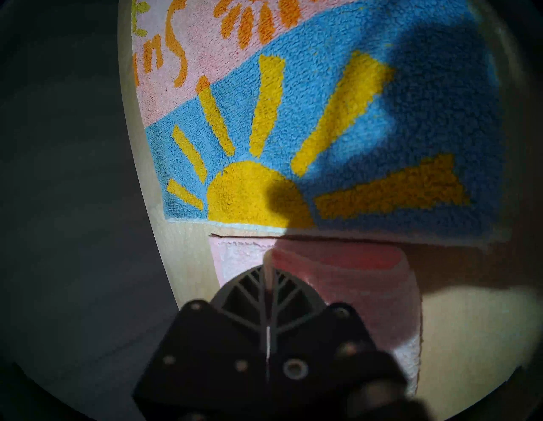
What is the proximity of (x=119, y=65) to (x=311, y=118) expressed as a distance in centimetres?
34.9

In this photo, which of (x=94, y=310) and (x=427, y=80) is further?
(x=94, y=310)

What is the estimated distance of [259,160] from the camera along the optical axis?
0.127 m

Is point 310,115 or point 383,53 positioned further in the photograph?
point 310,115

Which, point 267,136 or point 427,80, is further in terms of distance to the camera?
point 267,136

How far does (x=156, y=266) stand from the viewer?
2.772ft

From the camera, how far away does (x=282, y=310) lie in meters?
0.079

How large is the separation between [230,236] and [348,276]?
0.377ft

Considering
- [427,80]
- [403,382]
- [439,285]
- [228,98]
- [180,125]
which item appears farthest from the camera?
[180,125]

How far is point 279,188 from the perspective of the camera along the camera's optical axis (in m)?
0.125

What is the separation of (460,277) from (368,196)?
6.1cm

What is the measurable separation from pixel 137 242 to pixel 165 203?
2.331ft

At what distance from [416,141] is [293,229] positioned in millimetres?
79

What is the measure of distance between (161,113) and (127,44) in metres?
0.175

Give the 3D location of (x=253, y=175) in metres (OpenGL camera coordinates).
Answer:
(-0.010, 0.022, -0.136)

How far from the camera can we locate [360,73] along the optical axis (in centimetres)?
7.7

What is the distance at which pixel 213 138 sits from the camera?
147 mm

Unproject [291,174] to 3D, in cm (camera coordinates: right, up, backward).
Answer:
(1.3, 2.0, -11.6)

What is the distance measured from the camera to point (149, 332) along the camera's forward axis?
0.801 meters

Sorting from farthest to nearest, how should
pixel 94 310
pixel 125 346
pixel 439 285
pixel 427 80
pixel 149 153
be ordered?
pixel 125 346
pixel 94 310
pixel 149 153
pixel 439 285
pixel 427 80

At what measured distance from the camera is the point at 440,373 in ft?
0.313

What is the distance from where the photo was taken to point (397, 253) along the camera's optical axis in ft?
0.304

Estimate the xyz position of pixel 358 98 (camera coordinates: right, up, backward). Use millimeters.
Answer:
(38, 47, -82)
